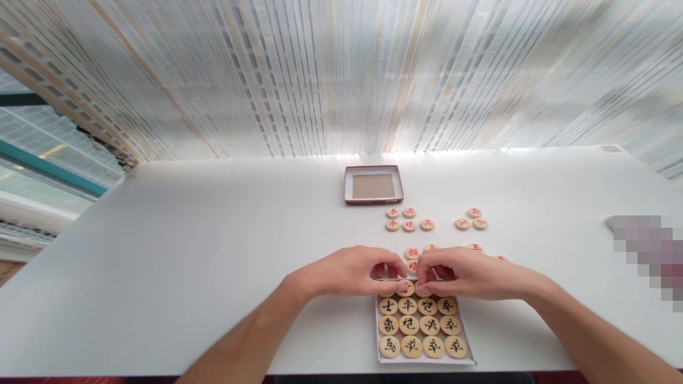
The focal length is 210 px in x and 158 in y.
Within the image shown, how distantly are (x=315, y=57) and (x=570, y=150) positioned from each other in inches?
25.72

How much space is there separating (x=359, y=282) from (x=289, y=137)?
16.63 inches

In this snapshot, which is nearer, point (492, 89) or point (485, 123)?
point (492, 89)

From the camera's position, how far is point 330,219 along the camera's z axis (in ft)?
1.33

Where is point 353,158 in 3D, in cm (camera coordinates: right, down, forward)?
(3.4, -11.6, 55.1)

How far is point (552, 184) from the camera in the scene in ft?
1.33

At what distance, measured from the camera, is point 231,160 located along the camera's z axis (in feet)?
1.94

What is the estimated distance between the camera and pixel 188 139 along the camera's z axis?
54.2cm

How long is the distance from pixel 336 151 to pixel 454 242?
384 millimetres

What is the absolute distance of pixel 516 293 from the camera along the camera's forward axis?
0.709 feet

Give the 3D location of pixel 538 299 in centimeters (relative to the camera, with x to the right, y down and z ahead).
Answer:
(21.1, 15.2, 20.9)

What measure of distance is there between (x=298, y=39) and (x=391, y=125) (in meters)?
0.24

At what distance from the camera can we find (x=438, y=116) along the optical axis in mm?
409

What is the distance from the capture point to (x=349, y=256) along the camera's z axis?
0.28 meters

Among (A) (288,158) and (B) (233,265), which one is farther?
(A) (288,158)

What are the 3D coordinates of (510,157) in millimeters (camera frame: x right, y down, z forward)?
(420, -114, 486)

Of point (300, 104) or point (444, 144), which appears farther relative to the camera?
point (444, 144)

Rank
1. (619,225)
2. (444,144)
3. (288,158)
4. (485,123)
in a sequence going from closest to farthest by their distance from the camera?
1. (619,225)
2. (485,123)
3. (444,144)
4. (288,158)

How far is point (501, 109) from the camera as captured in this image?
40.7cm

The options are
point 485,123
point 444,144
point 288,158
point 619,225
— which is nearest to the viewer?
point 619,225

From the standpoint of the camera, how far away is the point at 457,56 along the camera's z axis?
0.30m

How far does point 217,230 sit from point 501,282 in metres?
0.45

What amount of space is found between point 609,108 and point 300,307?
0.75m
